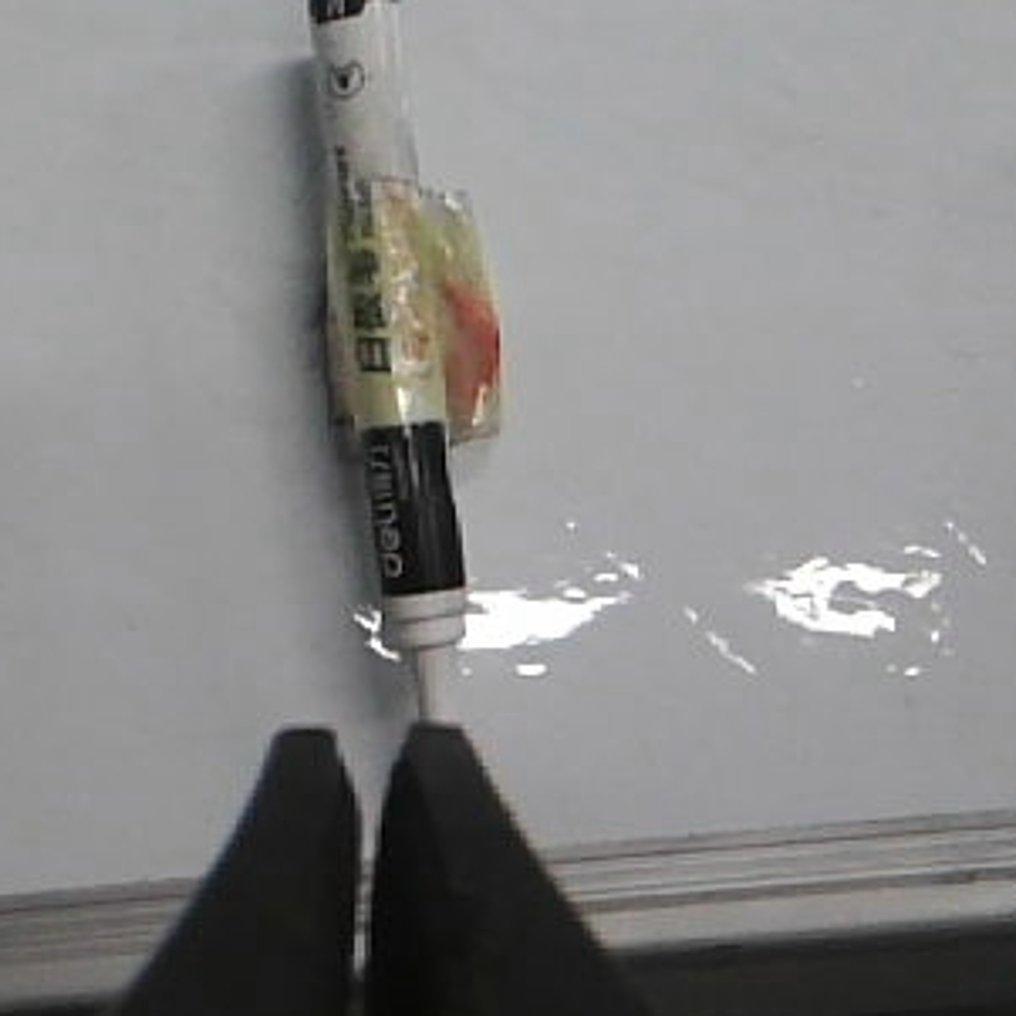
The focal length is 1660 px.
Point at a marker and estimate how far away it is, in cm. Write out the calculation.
Pixel: (376, 275)
Endpoints: (335, 340), (436, 327)
Apparent size = sqrt((436 - 335)^2 + (340 - 327)^2) = 102 px
True size ≈ 1.7 cm
Depth = focal length * true size / apparent size = 1660 * 1.7 / 102 = 27.7 cm
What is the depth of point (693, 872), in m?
0.288
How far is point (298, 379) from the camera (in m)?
0.294
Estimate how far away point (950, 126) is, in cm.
30.5
